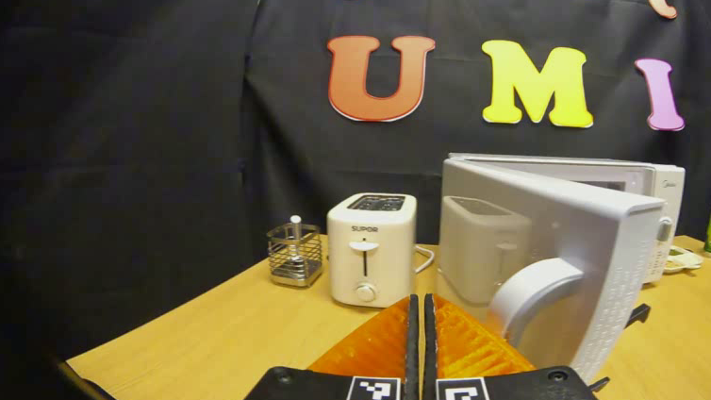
Q1. Depth of the point at column 218, row 17 from the viewer in cm?
A1. ~60.9 centimetres

Q2. Checking: how far is the point at column 228, row 319 from my camera right now in cm?
A2. ~36.4 centimetres

Q3. Estimate the distance from the camera to the point at column 381, row 208. In cm, please.
A3. ~43.2 centimetres

Q4. Tell me the distance from the camera to the point at column 193, row 131. In cm, please.
A4. ~64.7 centimetres

